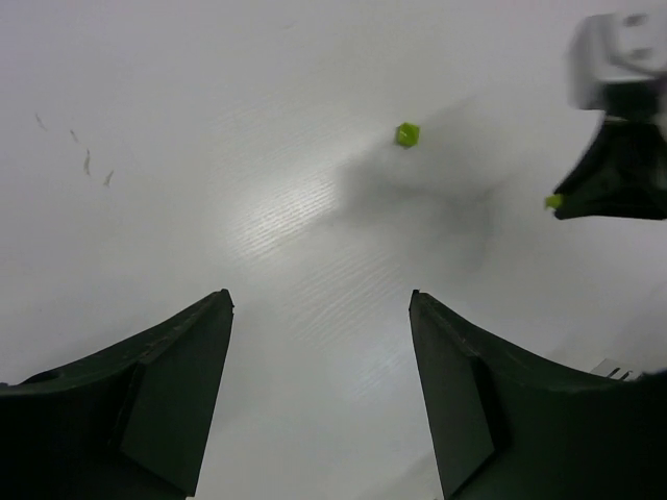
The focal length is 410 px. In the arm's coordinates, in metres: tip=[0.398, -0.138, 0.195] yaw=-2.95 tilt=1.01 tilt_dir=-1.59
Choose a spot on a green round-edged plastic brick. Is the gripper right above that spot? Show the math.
Green round-edged plastic brick: at (409, 130)
Spot straight below the gripper: (257, 296)
Error right in the image ≈ 0.131 m
Error up in the image ≈ 0.146 m
Image right, in the arm's axes = (cos(yaw), sin(yaw)) = (cos(-2.95), sin(-2.95)) = (-0.982, -0.190)
Image up, in the arm's axes = (-sin(yaw), cos(yaw)) = (0.190, -0.982)
Move = error right × image right + error up × image up = 0.131 × (-0.982, -0.190) + 0.146 × (0.190, -0.982) = (-0.101, -0.168) m
Target = tip + move = (0.398, -0.138) + (-0.101, -0.168) = (0.297, -0.306) m
Distance to move = √((-0.101)² + (-0.168)²) = 0.196 m
Lined up (within 0.02 m)? 0.196 ≥ 0.02, so no
